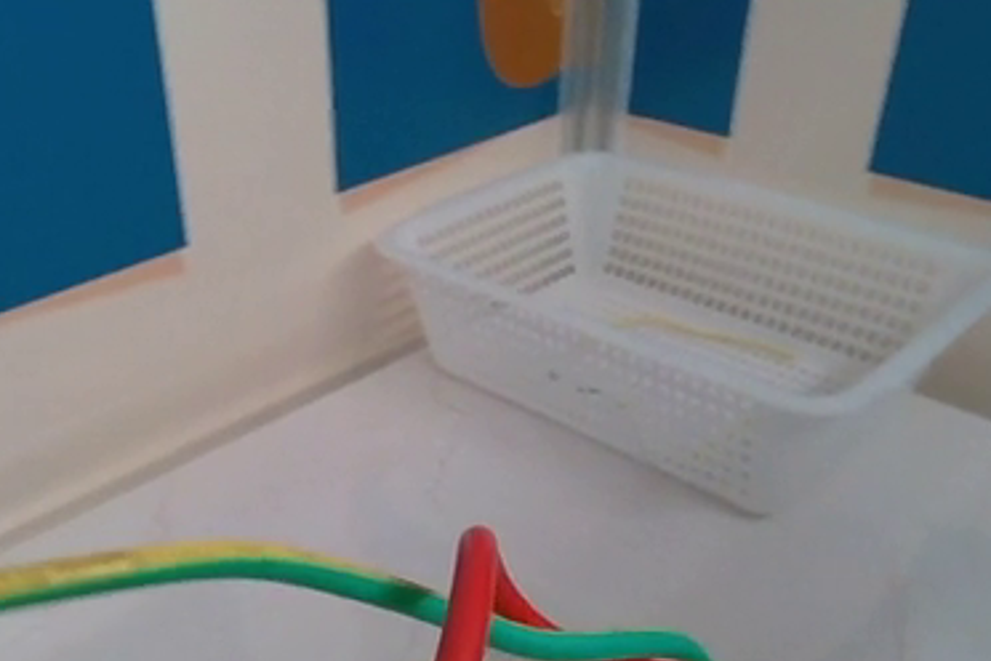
Tell me how wide the basket near x=717, y=326 is. Measure in cm.
33.5 centimeters
